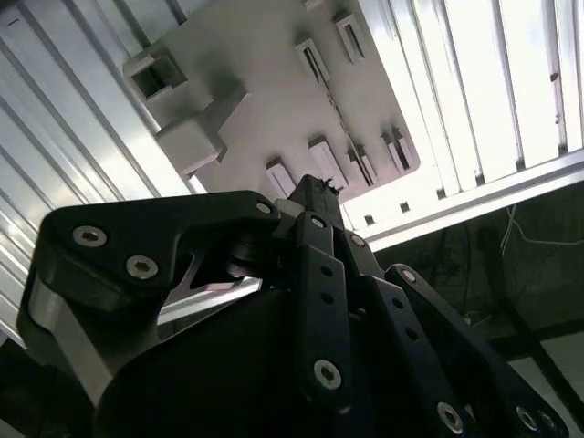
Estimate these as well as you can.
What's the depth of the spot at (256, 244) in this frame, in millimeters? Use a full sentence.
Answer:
Seen from the camera, the spot at (256, 244) lies at a depth of 109 mm.
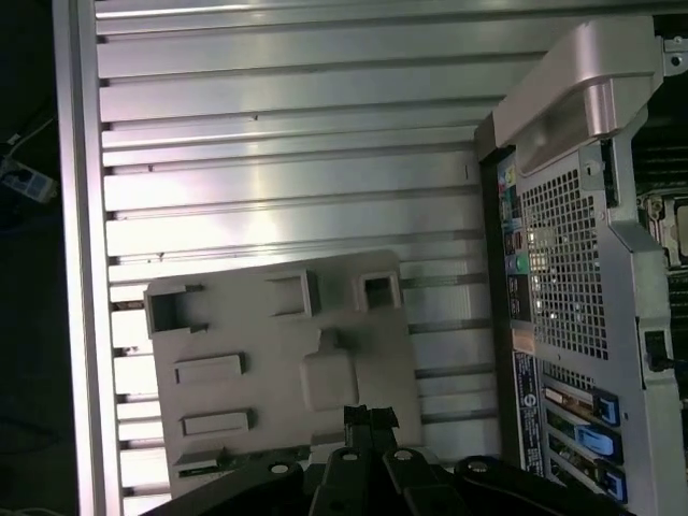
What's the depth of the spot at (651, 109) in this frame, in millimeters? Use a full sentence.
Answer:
Seen from the camera, the spot at (651, 109) lies at a depth of 338 mm.
